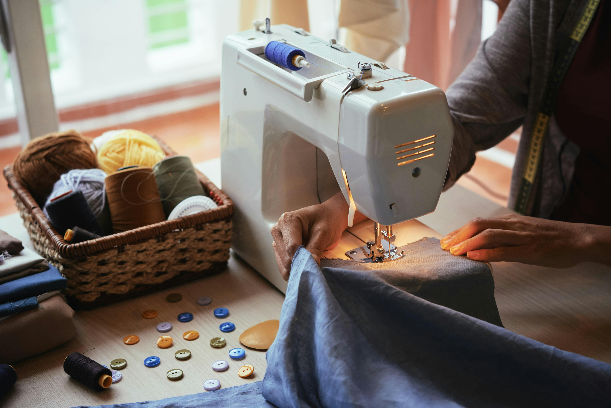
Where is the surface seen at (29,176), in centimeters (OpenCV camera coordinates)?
(-60, -6, 118)

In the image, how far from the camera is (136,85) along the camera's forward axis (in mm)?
3359

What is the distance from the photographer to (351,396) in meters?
0.65

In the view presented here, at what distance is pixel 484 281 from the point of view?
0.86 meters

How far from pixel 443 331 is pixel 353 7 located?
41.8 inches

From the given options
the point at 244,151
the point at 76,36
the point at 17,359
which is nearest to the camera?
the point at 17,359

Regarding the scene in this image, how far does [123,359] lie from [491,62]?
3.17 feet

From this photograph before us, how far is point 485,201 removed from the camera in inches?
52.0

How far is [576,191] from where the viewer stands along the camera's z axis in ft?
4.33

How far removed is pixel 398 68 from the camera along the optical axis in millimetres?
1863

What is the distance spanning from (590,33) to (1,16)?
1480 mm

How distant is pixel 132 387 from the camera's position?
2.74 feet

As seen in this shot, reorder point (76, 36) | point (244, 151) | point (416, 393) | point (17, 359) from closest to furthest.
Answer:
point (416, 393) < point (17, 359) < point (244, 151) < point (76, 36)

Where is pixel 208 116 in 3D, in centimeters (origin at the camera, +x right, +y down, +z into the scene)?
(-64, -58, 359)

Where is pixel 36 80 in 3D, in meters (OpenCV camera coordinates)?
(-0.77, -0.35, 1.56)

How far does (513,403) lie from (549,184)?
0.83m

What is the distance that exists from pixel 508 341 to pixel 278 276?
45 centimetres

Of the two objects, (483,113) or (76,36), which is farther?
(76,36)

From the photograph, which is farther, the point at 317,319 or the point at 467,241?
the point at 467,241

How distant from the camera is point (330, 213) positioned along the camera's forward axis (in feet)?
3.14

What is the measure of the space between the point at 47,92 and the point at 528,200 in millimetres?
1384

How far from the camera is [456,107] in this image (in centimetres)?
117

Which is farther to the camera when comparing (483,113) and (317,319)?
(483,113)
